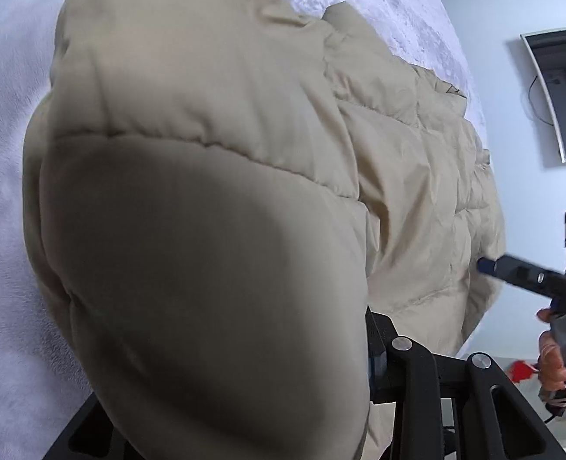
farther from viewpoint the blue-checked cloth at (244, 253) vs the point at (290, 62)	not in this picture
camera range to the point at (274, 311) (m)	0.063
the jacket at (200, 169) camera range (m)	0.067
